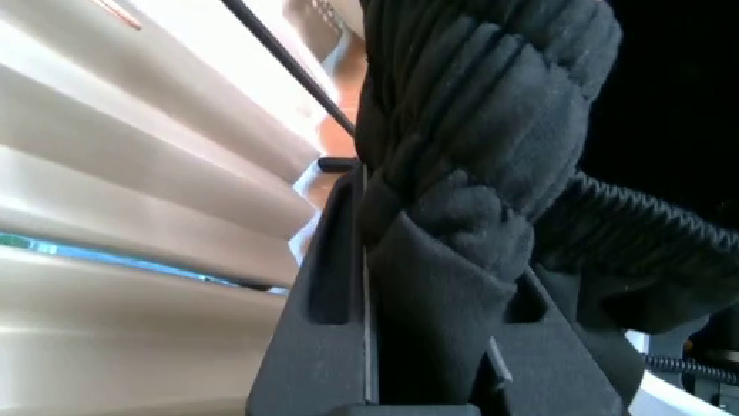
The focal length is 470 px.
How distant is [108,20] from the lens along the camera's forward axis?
0.694 meters

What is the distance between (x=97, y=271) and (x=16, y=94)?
0.272m

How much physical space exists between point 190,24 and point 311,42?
0.521 metres

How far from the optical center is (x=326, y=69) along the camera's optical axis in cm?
139.7

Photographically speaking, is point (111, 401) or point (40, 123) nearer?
point (40, 123)

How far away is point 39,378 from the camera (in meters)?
0.659

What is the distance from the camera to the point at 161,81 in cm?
82.9

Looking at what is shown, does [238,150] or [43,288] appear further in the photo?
[238,150]

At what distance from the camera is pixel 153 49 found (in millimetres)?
770

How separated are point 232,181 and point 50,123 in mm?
390

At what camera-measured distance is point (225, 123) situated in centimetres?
100.2

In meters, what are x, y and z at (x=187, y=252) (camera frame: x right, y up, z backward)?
(-0.341, -0.084, -0.868)

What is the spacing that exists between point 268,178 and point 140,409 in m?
0.582

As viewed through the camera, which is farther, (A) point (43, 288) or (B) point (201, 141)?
(B) point (201, 141)

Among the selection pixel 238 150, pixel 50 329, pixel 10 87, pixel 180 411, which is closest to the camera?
pixel 10 87

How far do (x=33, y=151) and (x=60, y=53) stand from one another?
15.3cm

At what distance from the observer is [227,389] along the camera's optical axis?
3.306 ft

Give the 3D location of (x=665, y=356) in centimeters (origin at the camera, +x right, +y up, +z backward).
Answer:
(47.7, -24.0, -74.5)

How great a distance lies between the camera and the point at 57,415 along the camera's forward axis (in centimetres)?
68.3

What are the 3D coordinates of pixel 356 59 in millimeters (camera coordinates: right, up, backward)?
(-39, 456, -1417)

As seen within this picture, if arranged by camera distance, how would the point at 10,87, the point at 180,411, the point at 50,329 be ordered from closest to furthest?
the point at 10,87 < the point at 50,329 < the point at 180,411

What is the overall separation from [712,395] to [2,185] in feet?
3.499

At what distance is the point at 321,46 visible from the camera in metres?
1.351
